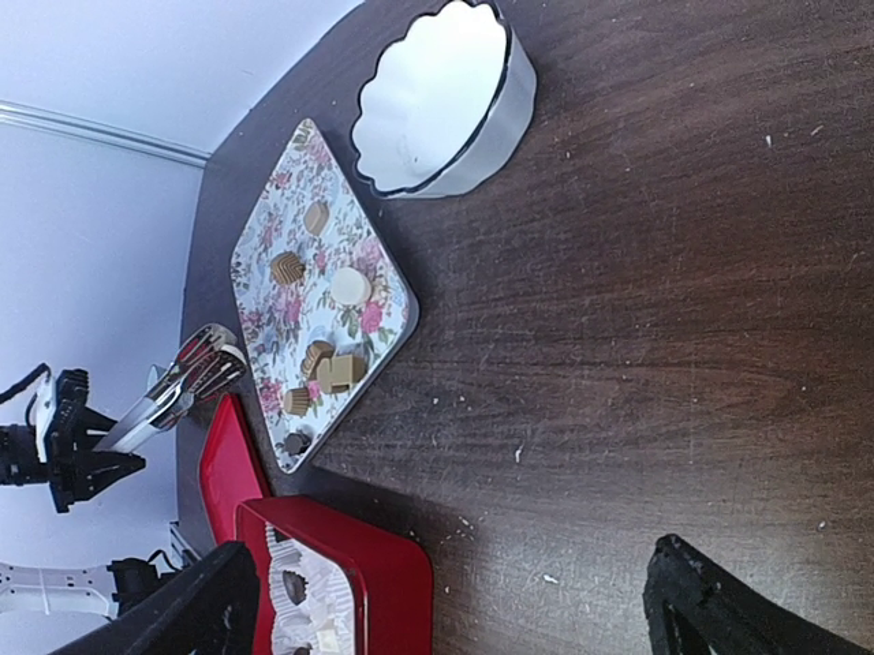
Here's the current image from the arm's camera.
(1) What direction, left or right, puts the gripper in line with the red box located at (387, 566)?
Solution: Left.
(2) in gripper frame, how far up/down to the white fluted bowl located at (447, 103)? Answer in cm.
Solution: 10.9 centimetres up.
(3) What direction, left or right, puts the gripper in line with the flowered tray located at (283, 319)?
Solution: Left.
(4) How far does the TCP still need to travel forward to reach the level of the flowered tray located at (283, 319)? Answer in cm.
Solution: 33.1 centimetres.
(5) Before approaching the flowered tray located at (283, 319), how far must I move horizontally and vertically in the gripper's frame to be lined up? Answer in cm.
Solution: 15.7 centimetres left, 8.0 centimetres down.
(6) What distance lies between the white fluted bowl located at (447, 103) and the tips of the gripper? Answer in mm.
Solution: 292 millimetres.
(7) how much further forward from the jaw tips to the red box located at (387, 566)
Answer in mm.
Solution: 106 millimetres.
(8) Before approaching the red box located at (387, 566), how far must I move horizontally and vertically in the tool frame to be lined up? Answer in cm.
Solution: 3.5 centimetres left, 14.2 centimetres down.
